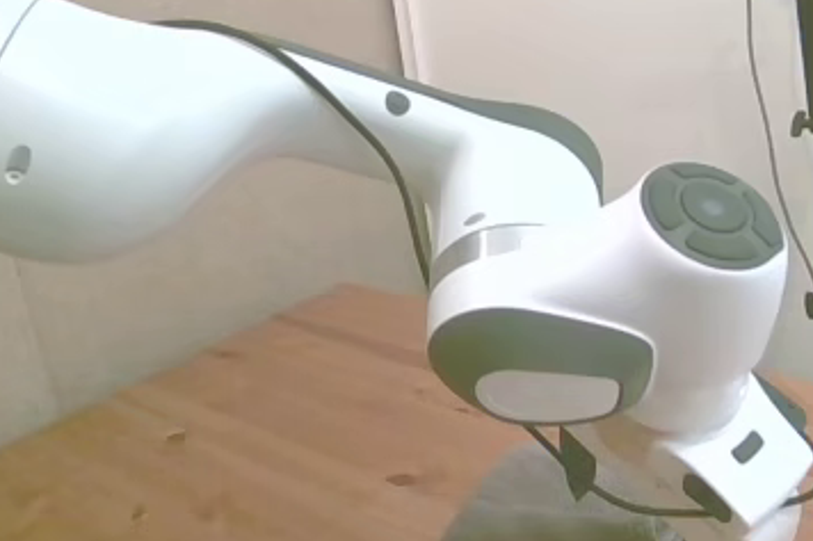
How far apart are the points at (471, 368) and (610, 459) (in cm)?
20.4
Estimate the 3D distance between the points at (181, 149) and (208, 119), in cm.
2.1
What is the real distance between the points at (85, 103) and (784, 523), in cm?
41.7
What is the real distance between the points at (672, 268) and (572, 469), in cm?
30.6
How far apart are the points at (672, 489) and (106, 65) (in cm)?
39.9
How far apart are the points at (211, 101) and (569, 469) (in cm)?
40.8
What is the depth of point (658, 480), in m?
0.549
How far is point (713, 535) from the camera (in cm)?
53.0
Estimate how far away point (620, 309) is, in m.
0.415
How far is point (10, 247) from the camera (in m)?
0.351
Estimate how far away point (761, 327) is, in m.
0.428
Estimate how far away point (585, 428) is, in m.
0.588
